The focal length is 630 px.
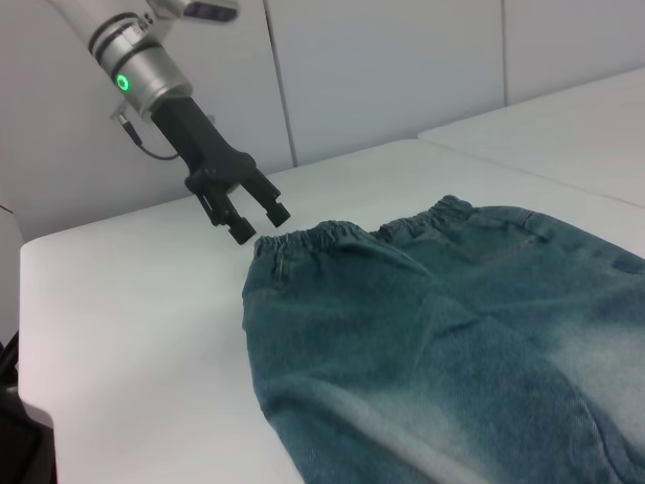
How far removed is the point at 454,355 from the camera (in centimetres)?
39.7

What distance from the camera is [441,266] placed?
56.1cm

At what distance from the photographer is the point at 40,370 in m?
0.530

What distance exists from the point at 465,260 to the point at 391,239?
7.8 cm

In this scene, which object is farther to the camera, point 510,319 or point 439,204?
point 439,204

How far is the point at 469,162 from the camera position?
2.770ft

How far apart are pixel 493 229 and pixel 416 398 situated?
10.07 inches

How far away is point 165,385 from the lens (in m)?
0.478

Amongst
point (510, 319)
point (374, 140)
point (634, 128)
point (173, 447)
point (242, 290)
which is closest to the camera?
point (173, 447)

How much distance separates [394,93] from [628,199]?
1.431 feet

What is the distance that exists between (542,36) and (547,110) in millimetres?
135

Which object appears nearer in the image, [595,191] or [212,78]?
[595,191]

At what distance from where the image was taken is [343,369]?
0.438 metres

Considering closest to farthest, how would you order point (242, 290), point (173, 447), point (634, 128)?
point (173, 447) → point (242, 290) → point (634, 128)

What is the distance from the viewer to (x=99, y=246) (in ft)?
2.559

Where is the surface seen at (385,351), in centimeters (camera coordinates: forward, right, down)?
(45.6, 4.6, 7.9)

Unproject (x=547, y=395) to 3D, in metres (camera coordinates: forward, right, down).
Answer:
(0.345, 0.121, 0.083)

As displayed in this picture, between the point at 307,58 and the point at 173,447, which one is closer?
the point at 173,447

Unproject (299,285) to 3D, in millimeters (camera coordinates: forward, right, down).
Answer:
(565, -20, 39)

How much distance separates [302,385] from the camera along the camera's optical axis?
15.77 inches

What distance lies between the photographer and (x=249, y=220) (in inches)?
30.84

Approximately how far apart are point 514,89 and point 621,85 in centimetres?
18.3

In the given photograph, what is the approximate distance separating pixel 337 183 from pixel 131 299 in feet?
1.108
